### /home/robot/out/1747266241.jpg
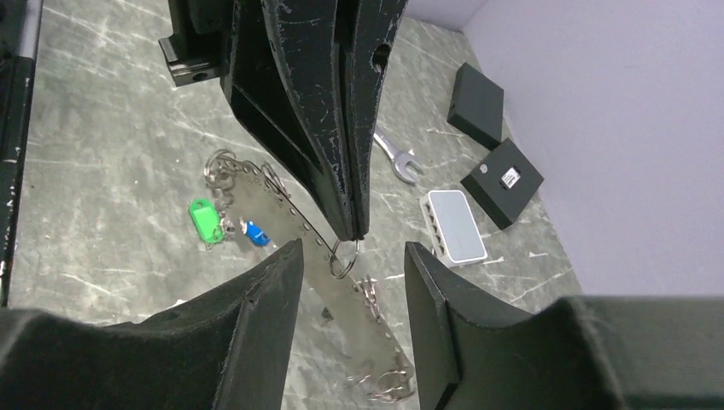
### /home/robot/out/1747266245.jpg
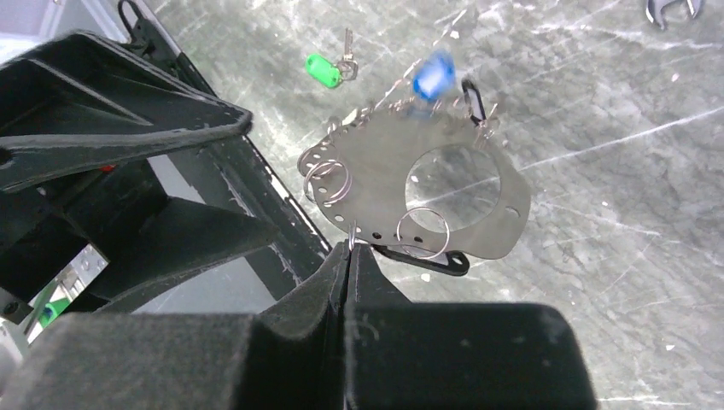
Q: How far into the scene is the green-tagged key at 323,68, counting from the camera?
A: about 405mm
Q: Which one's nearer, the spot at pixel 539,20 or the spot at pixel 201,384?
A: the spot at pixel 201,384
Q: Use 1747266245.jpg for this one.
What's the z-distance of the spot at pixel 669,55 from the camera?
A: about 282mm
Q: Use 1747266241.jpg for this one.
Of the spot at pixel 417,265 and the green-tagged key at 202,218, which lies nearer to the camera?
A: the spot at pixel 417,265
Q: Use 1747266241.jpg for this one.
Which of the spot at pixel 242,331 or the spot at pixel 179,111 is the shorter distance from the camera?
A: the spot at pixel 242,331
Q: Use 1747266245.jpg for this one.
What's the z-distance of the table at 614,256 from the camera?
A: about 321mm
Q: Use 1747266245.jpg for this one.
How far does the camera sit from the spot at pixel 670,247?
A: about 303mm
